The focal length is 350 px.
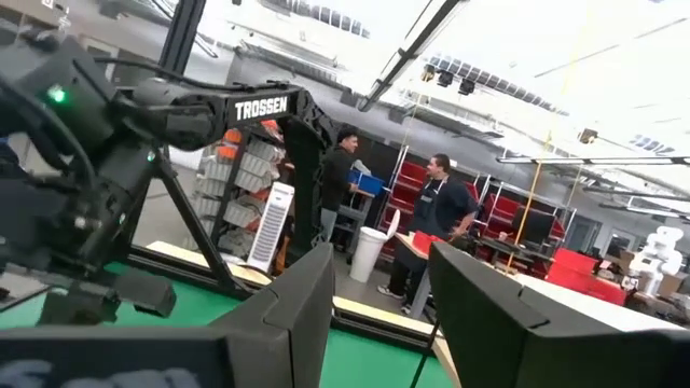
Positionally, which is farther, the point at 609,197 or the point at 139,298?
the point at 609,197

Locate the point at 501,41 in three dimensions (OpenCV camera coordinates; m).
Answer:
(1.464, -1.449, 3.252)

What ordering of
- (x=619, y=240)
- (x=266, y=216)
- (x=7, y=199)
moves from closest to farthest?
(x=7, y=199) → (x=266, y=216) → (x=619, y=240)

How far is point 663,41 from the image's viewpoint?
2680 mm

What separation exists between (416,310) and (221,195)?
176.6cm

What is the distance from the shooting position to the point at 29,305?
456 millimetres

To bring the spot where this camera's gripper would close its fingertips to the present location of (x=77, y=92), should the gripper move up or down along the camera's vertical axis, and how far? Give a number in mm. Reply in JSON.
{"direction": "up", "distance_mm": 91}

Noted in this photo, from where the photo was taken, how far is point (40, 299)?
1.564ft

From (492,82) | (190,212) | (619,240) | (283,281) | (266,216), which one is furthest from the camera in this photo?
(619,240)

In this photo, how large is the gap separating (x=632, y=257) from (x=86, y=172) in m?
3.686

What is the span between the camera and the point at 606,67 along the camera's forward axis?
312.0cm

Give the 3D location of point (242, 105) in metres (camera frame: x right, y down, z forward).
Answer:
(-0.115, -0.100, 0.384)

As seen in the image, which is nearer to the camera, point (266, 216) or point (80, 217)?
point (80, 217)

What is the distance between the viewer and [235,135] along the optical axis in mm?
2514

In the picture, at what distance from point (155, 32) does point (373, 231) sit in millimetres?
3588

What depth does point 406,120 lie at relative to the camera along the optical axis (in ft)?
15.560

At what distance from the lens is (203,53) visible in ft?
15.417

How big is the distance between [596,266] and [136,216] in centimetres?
345.9

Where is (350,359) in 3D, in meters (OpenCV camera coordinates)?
(0.008, 0.282, 0.597)

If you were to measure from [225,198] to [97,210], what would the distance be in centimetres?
241.4

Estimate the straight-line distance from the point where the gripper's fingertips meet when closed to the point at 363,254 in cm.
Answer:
344.7

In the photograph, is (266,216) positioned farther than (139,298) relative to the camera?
Yes

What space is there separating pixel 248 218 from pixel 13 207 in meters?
2.505

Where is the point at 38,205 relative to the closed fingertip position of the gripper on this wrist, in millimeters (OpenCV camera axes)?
(-216, -12, 121)

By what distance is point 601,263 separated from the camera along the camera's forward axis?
3.009 meters

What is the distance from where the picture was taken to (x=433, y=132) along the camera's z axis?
187.05 inches

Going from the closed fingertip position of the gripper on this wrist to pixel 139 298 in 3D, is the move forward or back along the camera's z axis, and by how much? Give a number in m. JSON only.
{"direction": "forward", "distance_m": 0.143}
